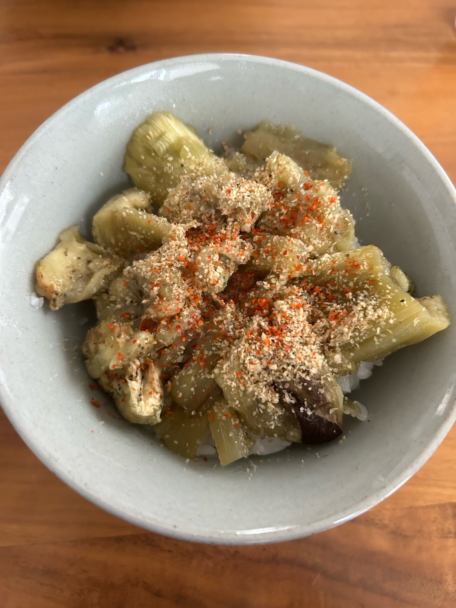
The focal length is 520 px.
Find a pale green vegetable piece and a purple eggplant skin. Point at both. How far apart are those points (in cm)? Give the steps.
Pale green vegetable piece: pixel (388, 299), depth ~ 16.4 cm
Purple eggplant skin: pixel (313, 409), depth ~ 16.3 cm
Gap across the image ~ 4.1 cm
Depth gap = 16.4 - 16.3 = 0.1 cm
Straight-line distance = sqrt(gap across the image**2 + depth gap**2) = sqrt(4.1**2 + 0.1**2) = 4.1 cm
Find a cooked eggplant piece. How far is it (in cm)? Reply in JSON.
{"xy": [298, 152], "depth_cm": 19.6}
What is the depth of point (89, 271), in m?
0.177
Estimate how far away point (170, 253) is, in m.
0.170
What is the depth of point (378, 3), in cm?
25.4
